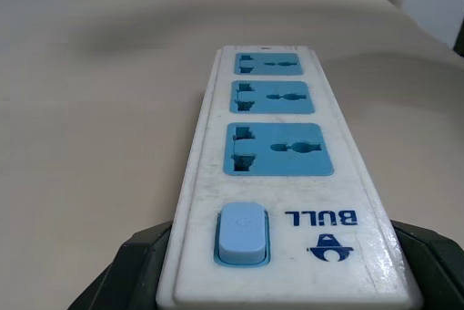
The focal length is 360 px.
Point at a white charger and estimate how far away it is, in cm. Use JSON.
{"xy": [286, 273], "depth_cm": 7.6}
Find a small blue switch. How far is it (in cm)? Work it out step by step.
Location: (241, 225)
Edges: (218, 233), (267, 233)
Span in the image = 267 - 218 = 49 px
Physical span ~ 1.1 cm
Distance from the camera = focal length * physical span / span in the image = 360 * 1.1 / 49 = 8.1 cm
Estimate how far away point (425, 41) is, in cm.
29.1
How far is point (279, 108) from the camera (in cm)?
13.8
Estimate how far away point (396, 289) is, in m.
0.073
